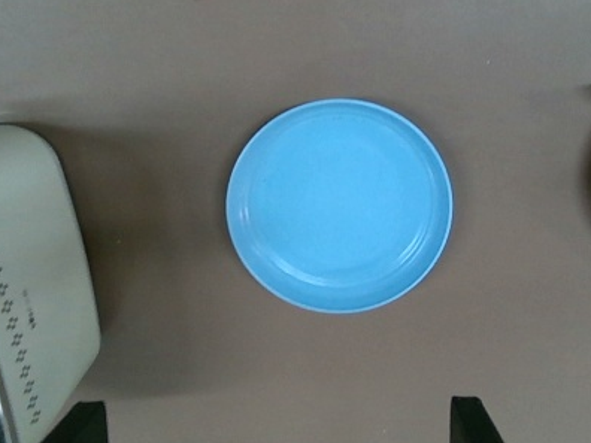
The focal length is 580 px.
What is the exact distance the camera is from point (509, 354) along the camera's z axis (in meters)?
0.575

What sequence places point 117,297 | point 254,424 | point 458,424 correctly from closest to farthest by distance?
point 458,424 → point 117,297 → point 254,424

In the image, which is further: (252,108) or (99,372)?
(99,372)

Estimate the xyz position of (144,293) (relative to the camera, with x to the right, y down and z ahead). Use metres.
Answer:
(-0.147, 0.069, 0.572)

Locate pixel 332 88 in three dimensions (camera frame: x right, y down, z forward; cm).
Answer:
(3.2, -11.5, 49.5)

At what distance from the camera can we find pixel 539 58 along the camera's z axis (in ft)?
1.570

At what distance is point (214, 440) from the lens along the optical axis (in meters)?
0.628

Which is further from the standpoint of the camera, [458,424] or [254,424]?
[254,424]

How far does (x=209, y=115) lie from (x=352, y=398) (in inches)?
12.62

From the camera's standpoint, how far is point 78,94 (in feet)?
1.671

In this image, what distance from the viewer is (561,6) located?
0.463 meters

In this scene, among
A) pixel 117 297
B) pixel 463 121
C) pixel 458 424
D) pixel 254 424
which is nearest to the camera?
pixel 458 424

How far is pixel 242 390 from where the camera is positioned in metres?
0.604

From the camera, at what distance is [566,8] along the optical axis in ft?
1.519

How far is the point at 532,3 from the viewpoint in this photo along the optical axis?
463 mm

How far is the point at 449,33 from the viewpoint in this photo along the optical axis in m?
0.475

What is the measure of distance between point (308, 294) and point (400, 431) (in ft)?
0.631

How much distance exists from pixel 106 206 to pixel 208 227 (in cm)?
9.6

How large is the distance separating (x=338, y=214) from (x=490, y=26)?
20.8 cm

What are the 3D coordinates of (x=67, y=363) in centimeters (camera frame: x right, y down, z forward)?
(-19.1, 11.9, 50.0)

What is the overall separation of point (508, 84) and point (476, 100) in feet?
0.098

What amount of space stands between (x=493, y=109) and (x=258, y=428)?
399mm

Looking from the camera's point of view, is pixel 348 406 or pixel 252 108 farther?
pixel 348 406
